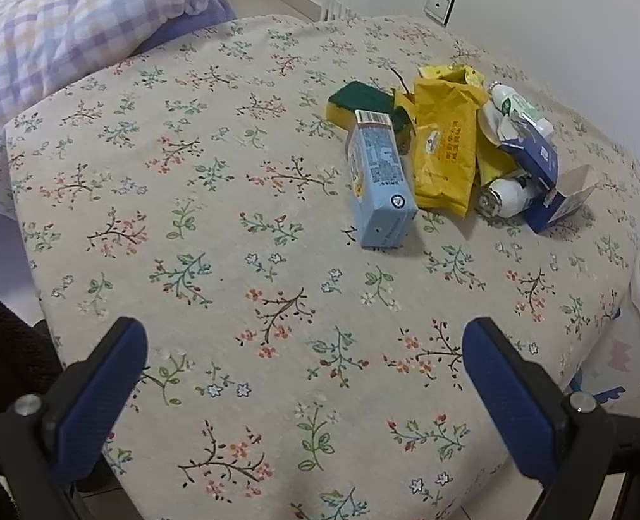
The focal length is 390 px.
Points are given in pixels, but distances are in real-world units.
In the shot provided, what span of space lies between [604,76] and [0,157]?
104.8cm

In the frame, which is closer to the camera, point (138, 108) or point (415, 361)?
point (415, 361)

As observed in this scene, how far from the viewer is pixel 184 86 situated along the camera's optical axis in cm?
41.4

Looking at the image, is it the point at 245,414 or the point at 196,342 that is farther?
the point at 196,342

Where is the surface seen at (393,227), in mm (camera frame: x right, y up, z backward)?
(55, 24, -287)

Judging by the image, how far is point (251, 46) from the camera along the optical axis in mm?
467

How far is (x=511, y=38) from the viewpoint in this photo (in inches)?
27.85

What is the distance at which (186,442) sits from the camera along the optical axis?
8.31 inches

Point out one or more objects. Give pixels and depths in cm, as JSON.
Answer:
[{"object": "yellow packet", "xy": [442, 149], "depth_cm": 32.3}, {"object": "small white bottle", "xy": [506, 197], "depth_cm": 32.0}, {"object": "open blue box", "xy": [540, 170], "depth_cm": 29.9}, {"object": "light blue carton", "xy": [379, 183], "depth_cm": 28.1}, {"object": "tabletop", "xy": [218, 272], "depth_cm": 28.2}]

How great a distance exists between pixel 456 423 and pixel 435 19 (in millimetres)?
1006

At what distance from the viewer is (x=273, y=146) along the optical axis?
36.8cm

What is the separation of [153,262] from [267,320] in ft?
0.33

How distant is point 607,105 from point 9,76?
1026 millimetres

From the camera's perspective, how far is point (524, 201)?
0.33 meters

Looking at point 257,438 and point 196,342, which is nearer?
point 257,438

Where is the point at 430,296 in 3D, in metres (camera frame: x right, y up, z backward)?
(0.084, -0.029, -0.290)

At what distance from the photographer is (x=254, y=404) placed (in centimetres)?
23.1

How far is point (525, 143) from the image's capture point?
1.001 ft
